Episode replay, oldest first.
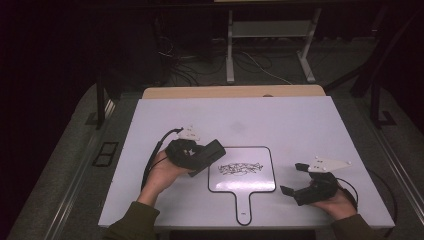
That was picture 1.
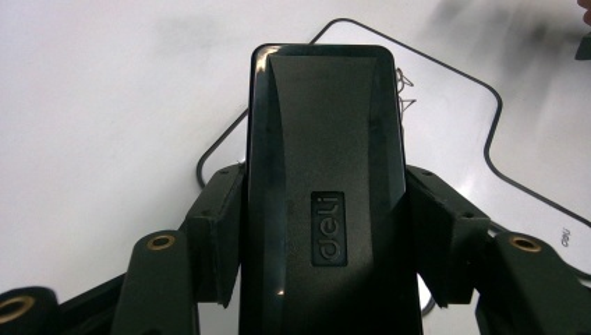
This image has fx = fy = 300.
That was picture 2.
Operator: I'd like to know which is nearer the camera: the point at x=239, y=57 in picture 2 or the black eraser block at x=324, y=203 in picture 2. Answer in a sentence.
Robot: The nearer one is the black eraser block at x=324, y=203 in picture 2.
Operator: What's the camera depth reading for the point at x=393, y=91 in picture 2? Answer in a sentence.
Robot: It's about 8.9cm away.
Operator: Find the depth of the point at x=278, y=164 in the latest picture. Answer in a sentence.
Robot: The camera is 8.2cm from the point at x=278, y=164 in the latest picture.
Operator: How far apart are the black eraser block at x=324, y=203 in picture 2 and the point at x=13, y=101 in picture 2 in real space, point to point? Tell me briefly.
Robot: Close to 24.7cm.
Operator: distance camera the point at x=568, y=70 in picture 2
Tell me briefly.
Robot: About 27.9cm from the camera.
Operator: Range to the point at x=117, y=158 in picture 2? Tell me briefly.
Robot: About 19.5cm from the camera.
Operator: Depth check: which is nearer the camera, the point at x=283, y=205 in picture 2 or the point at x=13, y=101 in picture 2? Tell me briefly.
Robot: Should be the point at x=283, y=205 in picture 2.
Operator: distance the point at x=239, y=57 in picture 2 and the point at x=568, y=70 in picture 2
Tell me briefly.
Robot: roughly 30.1cm
